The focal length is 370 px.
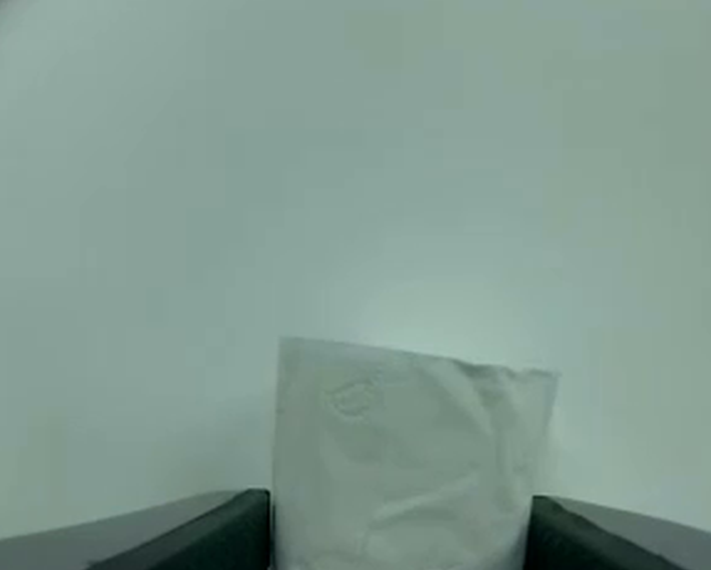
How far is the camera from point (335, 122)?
0.22 meters

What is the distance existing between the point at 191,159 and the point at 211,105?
4.6 cm

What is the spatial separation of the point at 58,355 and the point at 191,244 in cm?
16.1

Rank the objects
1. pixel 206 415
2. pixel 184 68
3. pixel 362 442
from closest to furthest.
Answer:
1. pixel 362 442
2. pixel 206 415
3. pixel 184 68

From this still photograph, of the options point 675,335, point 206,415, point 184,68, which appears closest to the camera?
point 675,335

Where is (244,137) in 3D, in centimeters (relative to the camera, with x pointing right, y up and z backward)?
(-7.5, 9.9, -24.1)

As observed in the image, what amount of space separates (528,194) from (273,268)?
0.463 ft

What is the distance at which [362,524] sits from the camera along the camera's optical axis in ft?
0.22

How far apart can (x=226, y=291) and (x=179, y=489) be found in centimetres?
12.4

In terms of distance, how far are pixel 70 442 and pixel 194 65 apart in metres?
0.31

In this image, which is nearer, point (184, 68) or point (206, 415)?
point (206, 415)

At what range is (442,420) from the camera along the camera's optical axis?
0.07m

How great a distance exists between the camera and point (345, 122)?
218 mm

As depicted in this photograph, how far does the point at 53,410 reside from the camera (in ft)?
0.82

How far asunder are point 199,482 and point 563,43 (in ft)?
1.11

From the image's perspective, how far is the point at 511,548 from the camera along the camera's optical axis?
6.6cm

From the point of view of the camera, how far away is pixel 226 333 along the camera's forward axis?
21.0 cm

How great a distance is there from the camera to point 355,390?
7.1cm

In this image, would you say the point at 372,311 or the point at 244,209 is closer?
the point at 372,311

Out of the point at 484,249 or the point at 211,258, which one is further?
the point at 211,258

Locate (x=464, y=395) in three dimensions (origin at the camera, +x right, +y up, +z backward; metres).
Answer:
(0.020, -0.021, -0.066)

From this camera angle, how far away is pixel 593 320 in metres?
0.15

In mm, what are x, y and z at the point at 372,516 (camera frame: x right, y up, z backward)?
(3, -46, -67)
